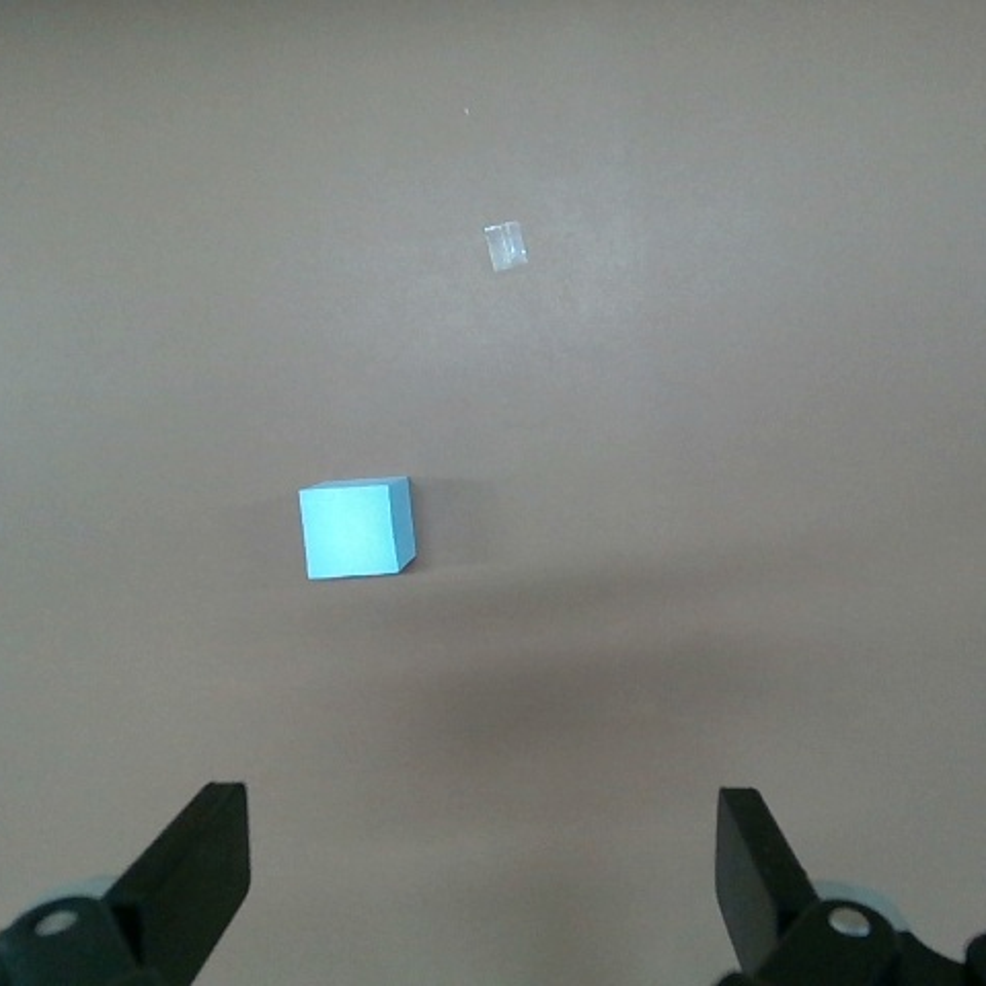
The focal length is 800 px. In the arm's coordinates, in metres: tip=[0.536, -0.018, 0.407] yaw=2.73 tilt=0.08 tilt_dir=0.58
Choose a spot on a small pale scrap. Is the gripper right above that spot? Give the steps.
Small pale scrap: pixel (508, 245)
Where the gripper would land: (549, 497)
Gap right in the image ≈ -0.024 m
Gap up in the image ≈ 0.175 m
Image right, in the arm's axes = (cos(yaw), sin(yaw)) = (cos(2.73), sin(2.73)) = (-0.916, 0.400)
Image up, in the arm's axes = (-sin(yaw), cos(yaw)) = (-0.400, -0.916)
Move = gap right × image right + gap up × image up = -0.024 × (-0.916, 0.400) + 0.175 × (-0.400, -0.916) = (-0.048, -0.170) m
New position = tip + move = (0.536, -0.018) + (-0.048, -0.170) = (0.488, -0.188) m
Distance to move = √((-0.048)² + (-0.170)²) = 0.177 m
Lined up (within 0.02 m)? 0.177 ≥ 0.02, so no
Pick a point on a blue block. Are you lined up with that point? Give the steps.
Blue block: pixel (356, 526)
Where the gripper would land: (549, 497)
Gap right in the image ≈ -0.123 m
Gap up in the image ≈ -0.008 m
Image right, in the arm's axes = (cos(yaw), sin(yaw)) = (cos(2.73), sin(2.73)) = (-0.916, 0.400)
Image up, in the arm's axes = (-sin(yaw), cos(yaw)) = (-0.400, -0.916)
Move = gap right × image right + gap up × image up = -0.123 × (-0.916, 0.400) + (-0.008) × (-0.400, -0.916) = (0.116, -0.042) m
New position = tip + move = (0.536, -0.018) + (0.116, -0.042) = (0.652, -0.060) m
Distance to move = √(0.116² + (-0.042)²) = 0.123 m
Lined up (within 0.02 m)? 0.123 ≥ 0.02, so no
